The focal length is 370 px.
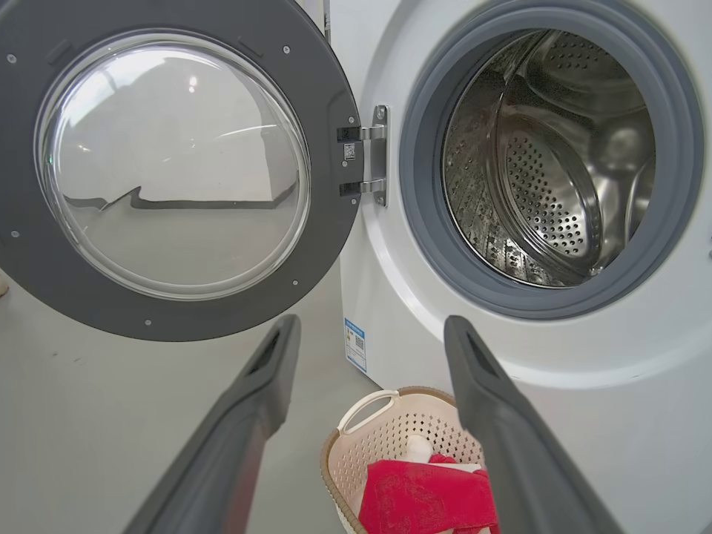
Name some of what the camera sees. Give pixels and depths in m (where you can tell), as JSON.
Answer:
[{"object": "washing machine door", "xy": [169, 162]}, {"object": "cream basket", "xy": [369, 418], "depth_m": 0.523}, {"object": "white washing machine", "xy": [628, 355], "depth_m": 0.352}]

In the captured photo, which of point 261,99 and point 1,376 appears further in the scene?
point 1,376

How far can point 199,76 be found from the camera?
37.2 cm

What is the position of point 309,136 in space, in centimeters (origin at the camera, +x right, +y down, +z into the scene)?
(-6.0, -16.5, 46.1)

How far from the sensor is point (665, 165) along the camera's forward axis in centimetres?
28.6

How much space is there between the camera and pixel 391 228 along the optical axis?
569mm

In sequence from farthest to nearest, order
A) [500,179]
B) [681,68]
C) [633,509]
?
[500,179] → [633,509] → [681,68]

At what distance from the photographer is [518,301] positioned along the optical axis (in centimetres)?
43.7

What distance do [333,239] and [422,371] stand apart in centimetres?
25.9

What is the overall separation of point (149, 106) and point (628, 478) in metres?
0.620

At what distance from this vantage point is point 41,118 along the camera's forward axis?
34.8 cm

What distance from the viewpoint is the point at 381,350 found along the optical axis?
66.7 centimetres

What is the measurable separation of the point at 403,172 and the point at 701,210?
32.7 centimetres

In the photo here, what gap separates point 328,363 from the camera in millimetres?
809

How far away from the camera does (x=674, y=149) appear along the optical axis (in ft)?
0.912

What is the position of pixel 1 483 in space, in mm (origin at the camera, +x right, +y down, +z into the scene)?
(-582, 356, 566)

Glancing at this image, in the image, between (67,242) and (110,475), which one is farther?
(110,475)

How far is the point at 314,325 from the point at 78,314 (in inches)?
22.10
